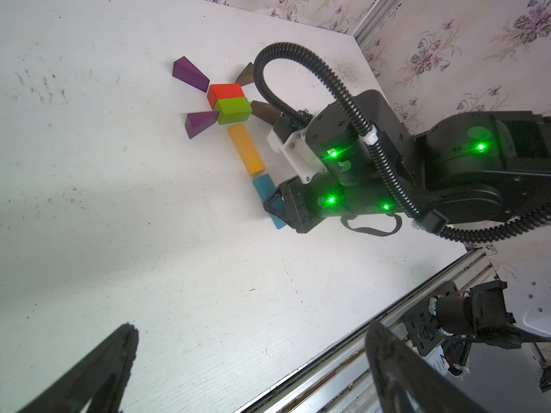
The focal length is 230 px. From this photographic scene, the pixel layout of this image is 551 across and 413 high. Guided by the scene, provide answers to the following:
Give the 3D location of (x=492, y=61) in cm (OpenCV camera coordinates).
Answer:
(53.3, -33.8, 63.2)

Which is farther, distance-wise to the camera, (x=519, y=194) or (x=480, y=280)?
(x=480, y=280)

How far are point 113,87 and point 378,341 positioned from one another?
1.431 ft

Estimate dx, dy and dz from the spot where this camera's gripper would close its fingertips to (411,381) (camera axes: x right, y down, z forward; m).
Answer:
(0.050, 0.000, -0.021)

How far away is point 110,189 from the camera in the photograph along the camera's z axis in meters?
0.288

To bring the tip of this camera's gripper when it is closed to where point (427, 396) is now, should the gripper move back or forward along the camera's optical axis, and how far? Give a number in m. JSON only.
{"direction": "back", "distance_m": 0.027}

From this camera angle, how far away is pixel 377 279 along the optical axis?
1.565 ft

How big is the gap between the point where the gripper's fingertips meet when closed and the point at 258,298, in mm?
260

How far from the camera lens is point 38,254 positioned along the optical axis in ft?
0.762

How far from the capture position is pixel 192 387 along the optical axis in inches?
10.60

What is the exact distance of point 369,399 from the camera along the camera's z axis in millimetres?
378

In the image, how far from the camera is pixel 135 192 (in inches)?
11.92

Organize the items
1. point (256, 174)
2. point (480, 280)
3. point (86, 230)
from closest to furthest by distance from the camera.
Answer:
point (86, 230) → point (256, 174) → point (480, 280)

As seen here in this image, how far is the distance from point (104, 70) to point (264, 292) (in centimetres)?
40.7

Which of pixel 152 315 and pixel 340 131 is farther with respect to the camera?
pixel 152 315

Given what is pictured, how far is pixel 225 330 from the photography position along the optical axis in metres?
0.307

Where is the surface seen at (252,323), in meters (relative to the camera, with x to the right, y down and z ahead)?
(-0.035, 0.153, 0.328)

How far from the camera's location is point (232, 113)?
39.9 centimetres

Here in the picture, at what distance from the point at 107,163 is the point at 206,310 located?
232 millimetres

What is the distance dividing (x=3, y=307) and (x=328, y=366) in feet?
1.335

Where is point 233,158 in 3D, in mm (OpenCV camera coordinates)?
(-76, -80, 402)

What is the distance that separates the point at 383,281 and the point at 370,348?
0.430 m

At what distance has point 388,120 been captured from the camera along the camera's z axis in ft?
0.663

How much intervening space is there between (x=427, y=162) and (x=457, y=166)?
2.7 centimetres

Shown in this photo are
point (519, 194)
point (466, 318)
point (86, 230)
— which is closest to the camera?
point (519, 194)

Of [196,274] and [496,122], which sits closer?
[496,122]

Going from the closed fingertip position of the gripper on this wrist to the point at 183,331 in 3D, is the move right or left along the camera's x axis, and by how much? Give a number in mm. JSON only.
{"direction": "left", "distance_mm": 106}
